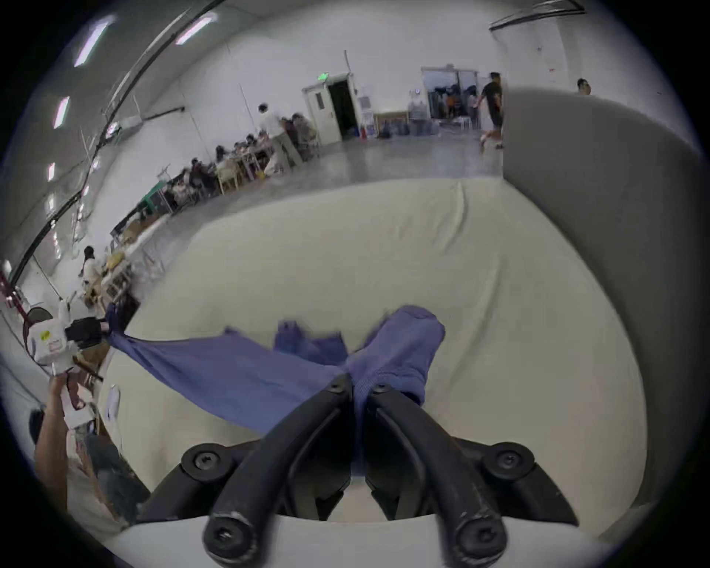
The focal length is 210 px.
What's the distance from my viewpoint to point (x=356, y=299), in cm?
46.9 cm

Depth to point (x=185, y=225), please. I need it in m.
3.404 m

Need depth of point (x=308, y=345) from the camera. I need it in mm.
397 mm

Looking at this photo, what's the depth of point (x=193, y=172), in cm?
384.6 cm

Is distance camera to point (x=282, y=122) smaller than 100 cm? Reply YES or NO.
NO

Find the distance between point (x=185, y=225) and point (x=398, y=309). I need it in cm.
492.9 cm

